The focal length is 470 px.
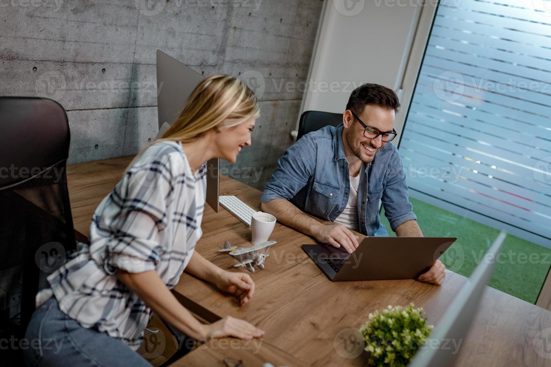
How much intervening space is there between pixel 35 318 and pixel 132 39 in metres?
1.50

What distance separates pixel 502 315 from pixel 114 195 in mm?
1249

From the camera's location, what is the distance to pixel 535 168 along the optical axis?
10.1ft

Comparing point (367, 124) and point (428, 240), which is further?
point (367, 124)

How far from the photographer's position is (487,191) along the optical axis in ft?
10.8

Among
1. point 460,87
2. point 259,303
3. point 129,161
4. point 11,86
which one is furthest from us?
point 460,87

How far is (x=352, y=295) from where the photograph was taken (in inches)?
56.8

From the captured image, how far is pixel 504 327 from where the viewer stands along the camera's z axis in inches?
57.4

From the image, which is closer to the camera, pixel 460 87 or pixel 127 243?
pixel 127 243

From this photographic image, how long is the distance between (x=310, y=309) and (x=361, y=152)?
968 mm

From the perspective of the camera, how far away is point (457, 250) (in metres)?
3.45

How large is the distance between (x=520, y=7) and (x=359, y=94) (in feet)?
5.41

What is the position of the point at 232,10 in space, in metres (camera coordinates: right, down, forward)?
(-0.25, -1.00, 2.75)

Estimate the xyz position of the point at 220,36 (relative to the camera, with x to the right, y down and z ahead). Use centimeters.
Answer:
(-32, -85, 275)

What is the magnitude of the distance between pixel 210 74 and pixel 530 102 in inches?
80.5

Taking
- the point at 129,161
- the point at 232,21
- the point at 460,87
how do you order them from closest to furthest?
the point at 129,161 < the point at 232,21 < the point at 460,87

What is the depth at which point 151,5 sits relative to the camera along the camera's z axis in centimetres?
227

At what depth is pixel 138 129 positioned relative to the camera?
2469 millimetres

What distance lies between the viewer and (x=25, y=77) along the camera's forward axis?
1.88m

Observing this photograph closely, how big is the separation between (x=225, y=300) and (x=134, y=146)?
1.44m

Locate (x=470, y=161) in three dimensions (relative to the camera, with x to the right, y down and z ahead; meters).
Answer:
(1.37, -0.15, 3.32)

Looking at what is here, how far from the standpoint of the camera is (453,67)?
10.9ft

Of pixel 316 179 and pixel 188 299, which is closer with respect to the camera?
pixel 188 299
